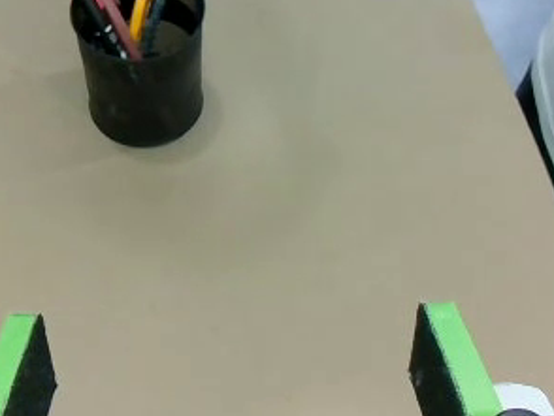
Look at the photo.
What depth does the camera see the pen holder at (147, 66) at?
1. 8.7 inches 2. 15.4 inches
2
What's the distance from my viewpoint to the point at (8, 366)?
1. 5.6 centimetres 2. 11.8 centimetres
2
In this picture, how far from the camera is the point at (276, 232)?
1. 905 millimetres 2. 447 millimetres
2
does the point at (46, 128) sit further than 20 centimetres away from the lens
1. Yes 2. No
1
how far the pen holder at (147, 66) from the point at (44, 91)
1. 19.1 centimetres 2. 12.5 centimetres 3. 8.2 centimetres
2
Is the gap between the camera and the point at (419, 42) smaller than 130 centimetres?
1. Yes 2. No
1
